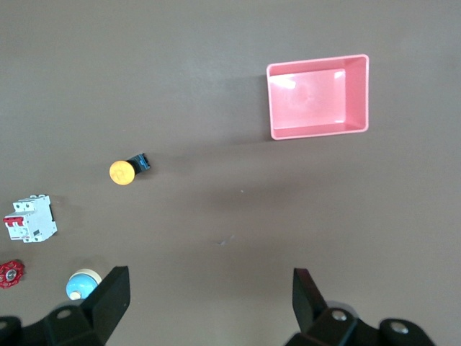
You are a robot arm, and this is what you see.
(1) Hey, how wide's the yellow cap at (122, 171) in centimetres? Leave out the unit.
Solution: 4
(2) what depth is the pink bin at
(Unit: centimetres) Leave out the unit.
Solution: 47
